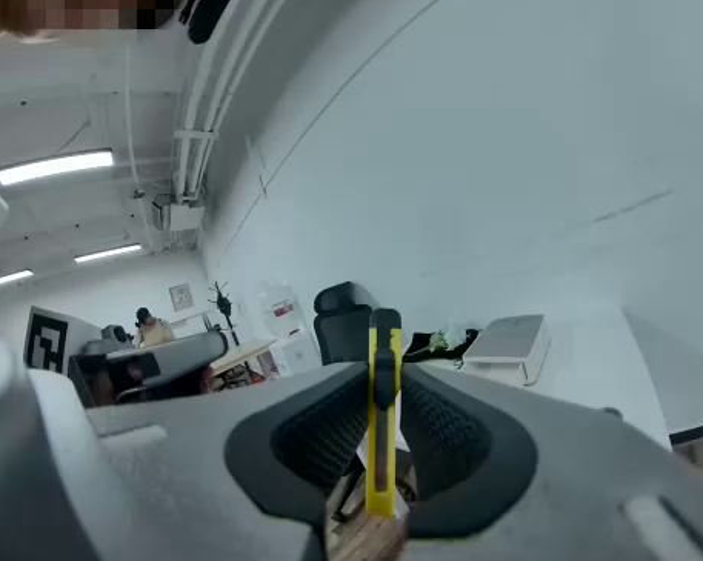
the depth at the point at <300, 294>? Answer in millimeters. Format: JSON
Answer:
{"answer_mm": 1922}
Checking: how far is the point at <240, 157> from my camera right now? Answer in millimeters. Format: JSON
Answer:
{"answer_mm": 2103}
Tell me: the point at <360, 91> or the point at <594, 369>, which is nearer the camera? Format: JSON
Answer:
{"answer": "point at <594, 369>"}
Calculate the distance from the point at <328, 73> to the point at <594, 369>. Answer in millimeters. Format: JSON
Answer:
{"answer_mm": 1949}
